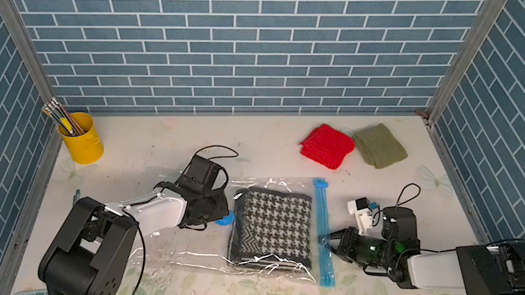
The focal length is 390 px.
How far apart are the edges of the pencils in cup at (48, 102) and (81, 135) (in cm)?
11.6
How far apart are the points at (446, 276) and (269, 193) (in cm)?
47.5
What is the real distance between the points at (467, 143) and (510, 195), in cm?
21.5
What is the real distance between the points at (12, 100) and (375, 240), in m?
0.948
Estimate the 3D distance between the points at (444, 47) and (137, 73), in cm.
87.0
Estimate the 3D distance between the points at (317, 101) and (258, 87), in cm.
20.2
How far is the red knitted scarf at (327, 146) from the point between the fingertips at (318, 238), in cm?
28.5
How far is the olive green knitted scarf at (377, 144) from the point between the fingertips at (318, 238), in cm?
34.8
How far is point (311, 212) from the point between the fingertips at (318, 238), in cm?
7.3
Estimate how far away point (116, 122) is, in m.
1.218
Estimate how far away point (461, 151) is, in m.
1.139
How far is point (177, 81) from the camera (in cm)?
117.3
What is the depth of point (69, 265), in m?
0.508
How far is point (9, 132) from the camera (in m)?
1.000
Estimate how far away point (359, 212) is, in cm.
88.9
